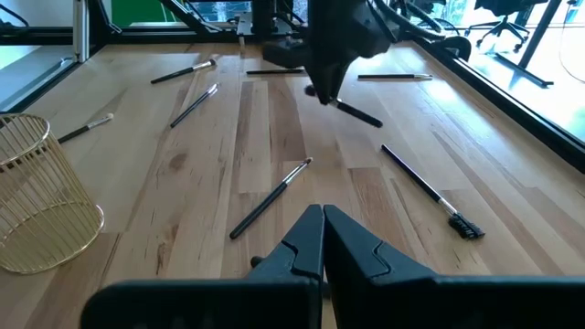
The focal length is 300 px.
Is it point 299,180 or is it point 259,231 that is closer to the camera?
point 259,231

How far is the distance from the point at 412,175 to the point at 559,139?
21.4 centimetres

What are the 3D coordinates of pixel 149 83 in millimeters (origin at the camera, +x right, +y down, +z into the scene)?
(-259, -139, 509)

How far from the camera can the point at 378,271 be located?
61mm

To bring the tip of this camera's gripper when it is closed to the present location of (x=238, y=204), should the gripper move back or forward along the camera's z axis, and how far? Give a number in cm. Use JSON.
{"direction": "forward", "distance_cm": 19.0}

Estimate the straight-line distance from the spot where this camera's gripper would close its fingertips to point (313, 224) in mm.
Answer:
24

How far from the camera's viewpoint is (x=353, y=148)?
14.80 inches

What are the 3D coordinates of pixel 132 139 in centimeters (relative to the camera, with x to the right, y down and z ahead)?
(-21.5, -3.2, 38.2)

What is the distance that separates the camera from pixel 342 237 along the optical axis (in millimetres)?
78

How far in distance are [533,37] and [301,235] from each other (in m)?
3.670

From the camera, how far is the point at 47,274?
235mm

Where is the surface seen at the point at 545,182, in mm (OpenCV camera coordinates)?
(280, 21, 333)

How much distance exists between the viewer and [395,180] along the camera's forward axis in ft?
1.087

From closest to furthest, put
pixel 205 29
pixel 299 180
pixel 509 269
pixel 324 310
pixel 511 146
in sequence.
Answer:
pixel 324 310, pixel 509 269, pixel 299 180, pixel 511 146, pixel 205 29

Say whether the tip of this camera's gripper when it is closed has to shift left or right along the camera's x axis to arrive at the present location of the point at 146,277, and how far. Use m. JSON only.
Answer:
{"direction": "left", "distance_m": 0.133}

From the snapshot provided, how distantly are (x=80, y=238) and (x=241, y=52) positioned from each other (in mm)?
491

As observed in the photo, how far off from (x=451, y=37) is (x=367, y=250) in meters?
0.696

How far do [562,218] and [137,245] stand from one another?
1.333 ft

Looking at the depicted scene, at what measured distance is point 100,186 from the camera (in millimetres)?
314

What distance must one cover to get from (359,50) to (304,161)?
0.478ft

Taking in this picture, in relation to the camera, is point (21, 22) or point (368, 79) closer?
point (368, 79)

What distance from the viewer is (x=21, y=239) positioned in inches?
10.22

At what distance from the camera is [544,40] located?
118.40 inches

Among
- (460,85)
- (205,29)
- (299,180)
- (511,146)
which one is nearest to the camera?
(299,180)

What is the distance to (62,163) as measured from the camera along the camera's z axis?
237 millimetres

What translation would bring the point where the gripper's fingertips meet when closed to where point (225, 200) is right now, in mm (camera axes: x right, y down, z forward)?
(-86, 19, 194)

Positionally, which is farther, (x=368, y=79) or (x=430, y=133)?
(x=368, y=79)
